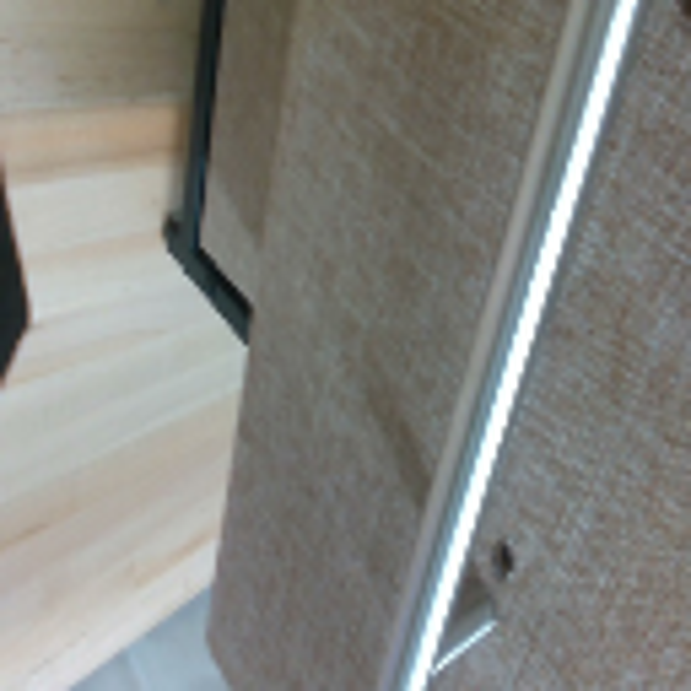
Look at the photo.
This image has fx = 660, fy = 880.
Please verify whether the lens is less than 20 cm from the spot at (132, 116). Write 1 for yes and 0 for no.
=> 0
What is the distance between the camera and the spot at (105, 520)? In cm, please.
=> 57.8 cm
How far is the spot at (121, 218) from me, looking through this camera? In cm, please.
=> 47.2 cm
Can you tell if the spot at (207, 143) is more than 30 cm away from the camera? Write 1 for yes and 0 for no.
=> 1
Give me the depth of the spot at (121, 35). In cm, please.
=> 42.0 cm
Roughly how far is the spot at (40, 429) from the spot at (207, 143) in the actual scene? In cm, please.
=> 19.9 cm
